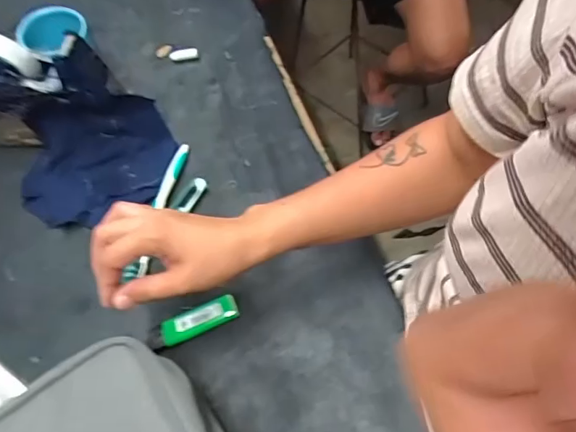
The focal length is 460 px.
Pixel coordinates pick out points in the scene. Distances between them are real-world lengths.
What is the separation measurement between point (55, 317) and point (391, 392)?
32.3 cm

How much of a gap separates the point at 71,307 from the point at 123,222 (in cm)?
15.4

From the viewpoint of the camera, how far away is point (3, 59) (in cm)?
50.8

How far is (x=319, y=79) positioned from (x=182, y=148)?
47.11 inches

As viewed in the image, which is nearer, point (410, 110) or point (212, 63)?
point (212, 63)

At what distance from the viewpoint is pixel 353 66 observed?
168.8 cm

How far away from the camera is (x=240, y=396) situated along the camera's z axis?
1.318 ft

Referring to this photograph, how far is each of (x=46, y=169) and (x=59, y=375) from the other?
279 mm

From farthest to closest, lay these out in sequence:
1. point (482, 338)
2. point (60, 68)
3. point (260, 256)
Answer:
point (60, 68)
point (260, 256)
point (482, 338)

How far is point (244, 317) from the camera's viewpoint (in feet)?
1.431

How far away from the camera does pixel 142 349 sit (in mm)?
360

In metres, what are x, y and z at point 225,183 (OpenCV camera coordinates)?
(-0.068, -0.036, 0.516)

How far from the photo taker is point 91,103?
1.690ft

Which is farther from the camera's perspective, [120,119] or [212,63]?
[212,63]

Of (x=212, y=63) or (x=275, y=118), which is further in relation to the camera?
(x=212, y=63)

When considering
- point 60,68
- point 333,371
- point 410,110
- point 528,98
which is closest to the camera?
point 528,98

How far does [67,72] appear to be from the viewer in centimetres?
49.6

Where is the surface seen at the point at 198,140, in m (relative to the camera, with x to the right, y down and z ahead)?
(-0.104, -0.088, 0.552)

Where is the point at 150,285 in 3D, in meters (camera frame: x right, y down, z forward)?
(-0.102, 0.052, 0.353)

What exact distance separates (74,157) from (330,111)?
1.055m

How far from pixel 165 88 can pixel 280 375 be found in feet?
1.302

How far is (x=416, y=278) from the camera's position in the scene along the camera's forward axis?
0.429 metres

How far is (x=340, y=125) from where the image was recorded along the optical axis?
1520 mm
